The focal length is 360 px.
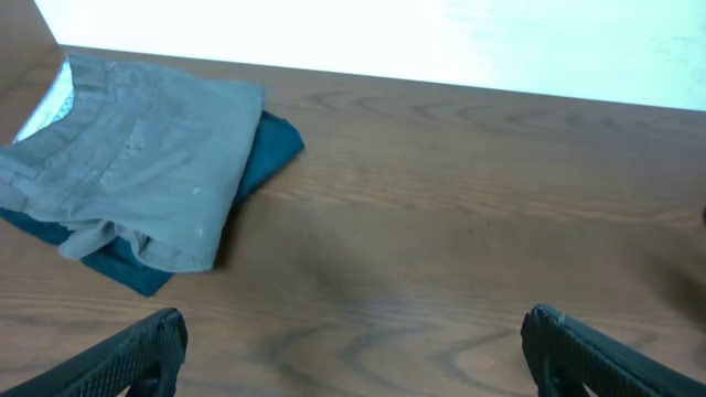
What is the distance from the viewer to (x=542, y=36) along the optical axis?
0.683m

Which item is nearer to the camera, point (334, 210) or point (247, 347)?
point (247, 347)

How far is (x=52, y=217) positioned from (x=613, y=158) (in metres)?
0.881

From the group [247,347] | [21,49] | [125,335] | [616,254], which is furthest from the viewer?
[21,49]

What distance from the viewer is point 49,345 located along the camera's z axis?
0.373 m

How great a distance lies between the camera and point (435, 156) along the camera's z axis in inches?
24.51

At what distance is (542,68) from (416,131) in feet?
1.044

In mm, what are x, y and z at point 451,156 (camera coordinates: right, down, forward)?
(168, -75, 628)

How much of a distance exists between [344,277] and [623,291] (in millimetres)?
393

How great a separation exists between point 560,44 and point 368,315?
64.2 cm

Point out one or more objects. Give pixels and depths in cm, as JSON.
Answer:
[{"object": "folded grey garment", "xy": [134, 165], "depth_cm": 41.5}, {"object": "blue garment", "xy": [274, 152], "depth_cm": 52.0}]

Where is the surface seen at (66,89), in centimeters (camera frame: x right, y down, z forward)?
(-38.3, -14.4, 46.9)

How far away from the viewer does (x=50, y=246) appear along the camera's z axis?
443 mm

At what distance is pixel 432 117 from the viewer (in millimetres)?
689

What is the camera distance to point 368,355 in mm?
404

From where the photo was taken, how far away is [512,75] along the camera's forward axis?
745 millimetres

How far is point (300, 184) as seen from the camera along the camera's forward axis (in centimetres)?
54.9
